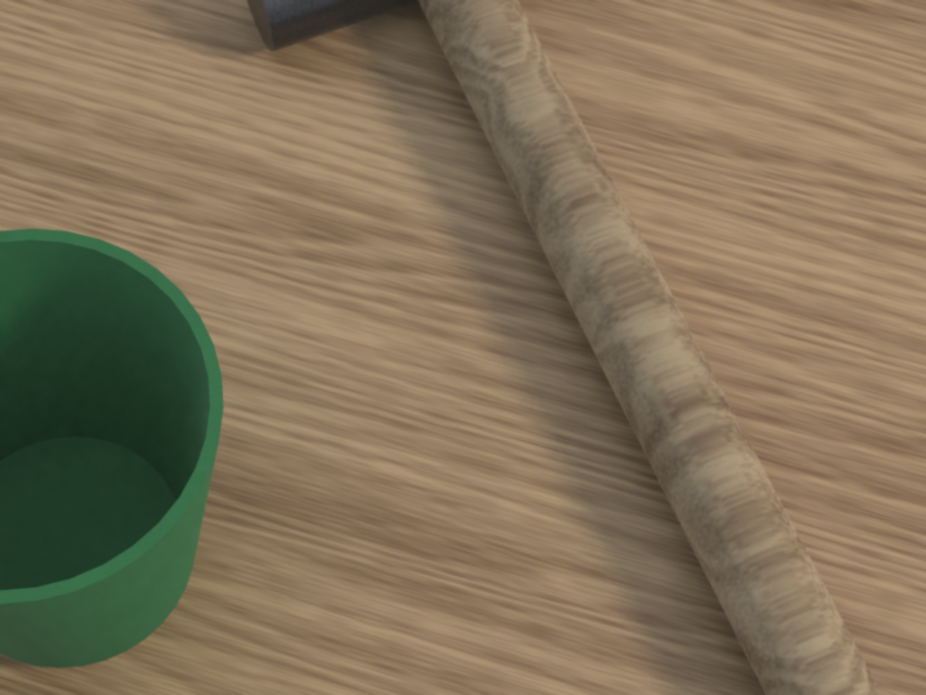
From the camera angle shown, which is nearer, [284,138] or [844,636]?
[844,636]

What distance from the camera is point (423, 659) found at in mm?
558

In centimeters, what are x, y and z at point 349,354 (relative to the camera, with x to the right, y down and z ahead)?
(-3.0, 0.2, 59.5)

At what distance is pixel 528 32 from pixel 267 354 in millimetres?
113

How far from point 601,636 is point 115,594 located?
0.424 feet

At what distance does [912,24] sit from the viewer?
25.39 inches

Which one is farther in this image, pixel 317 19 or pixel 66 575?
pixel 317 19

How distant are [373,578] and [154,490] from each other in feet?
0.197

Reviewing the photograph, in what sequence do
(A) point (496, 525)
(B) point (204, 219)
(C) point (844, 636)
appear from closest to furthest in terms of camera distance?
(C) point (844, 636)
(A) point (496, 525)
(B) point (204, 219)

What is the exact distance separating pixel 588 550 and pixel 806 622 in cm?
6.2

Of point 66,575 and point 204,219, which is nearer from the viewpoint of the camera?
point 66,575

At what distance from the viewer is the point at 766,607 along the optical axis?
0.540 m

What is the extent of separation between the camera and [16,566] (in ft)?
1.847

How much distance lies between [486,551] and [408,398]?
0.047 metres

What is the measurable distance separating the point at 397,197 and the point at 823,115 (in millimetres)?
122

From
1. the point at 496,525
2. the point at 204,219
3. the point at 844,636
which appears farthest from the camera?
the point at 204,219

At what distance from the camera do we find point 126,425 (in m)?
0.569

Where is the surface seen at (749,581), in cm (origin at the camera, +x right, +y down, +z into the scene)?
(6.9, 5.6, 54.3)

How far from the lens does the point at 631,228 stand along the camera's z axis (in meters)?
0.588

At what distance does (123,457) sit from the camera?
577 mm

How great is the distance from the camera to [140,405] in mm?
557

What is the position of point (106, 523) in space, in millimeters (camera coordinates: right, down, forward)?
(-90, 44, 568)

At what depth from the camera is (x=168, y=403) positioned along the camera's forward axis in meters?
0.544
